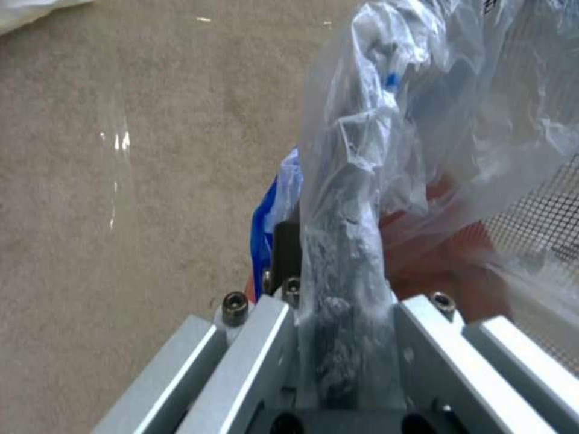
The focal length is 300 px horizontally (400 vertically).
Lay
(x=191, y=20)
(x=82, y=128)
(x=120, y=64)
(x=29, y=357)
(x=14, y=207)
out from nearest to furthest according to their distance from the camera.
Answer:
(x=29, y=357), (x=14, y=207), (x=82, y=128), (x=120, y=64), (x=191, y=20)

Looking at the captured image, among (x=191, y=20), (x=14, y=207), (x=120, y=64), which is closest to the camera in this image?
(x=14, y=207)

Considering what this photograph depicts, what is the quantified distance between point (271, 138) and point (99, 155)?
298 mm

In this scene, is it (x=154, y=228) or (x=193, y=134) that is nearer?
(x=154, y=228)

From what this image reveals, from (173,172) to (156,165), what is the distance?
0.090 feet

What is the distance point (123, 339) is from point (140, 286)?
56mm

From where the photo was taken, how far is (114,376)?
366 millimetres

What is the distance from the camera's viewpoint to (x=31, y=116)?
0.436 metres

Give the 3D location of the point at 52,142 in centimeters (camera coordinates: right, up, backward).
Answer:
(-35.1, 8.1, -43.5)

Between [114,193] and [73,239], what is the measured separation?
7.2cm

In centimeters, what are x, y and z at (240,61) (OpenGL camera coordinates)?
(-10.3, 25.0, -63.9)

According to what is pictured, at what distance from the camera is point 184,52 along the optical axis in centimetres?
58.6

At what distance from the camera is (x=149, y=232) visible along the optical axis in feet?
1.454

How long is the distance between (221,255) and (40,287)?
0.231 meters

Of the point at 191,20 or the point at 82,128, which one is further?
the point at 191,20

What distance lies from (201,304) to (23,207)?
0.254 metres

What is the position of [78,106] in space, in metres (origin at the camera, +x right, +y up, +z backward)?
(-0.335, 0.129, -0.468)

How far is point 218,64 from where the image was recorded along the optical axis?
61.0 centimetres

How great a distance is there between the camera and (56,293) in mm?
373

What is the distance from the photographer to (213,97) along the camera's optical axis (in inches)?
22.69

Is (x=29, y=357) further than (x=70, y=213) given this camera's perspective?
No

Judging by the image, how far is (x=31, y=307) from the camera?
1.175 ft

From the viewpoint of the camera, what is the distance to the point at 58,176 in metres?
0.421
